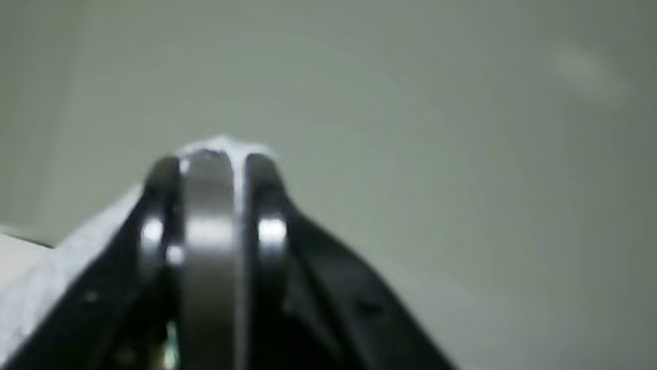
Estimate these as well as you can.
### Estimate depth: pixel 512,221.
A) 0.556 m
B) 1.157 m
A

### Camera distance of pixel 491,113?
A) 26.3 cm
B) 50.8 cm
B

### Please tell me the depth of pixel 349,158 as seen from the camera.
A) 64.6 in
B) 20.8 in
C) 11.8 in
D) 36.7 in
B

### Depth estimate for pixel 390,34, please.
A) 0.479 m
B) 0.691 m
A

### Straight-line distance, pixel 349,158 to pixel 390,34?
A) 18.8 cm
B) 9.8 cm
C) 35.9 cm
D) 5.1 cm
B

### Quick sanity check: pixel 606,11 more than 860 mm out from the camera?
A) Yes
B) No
B

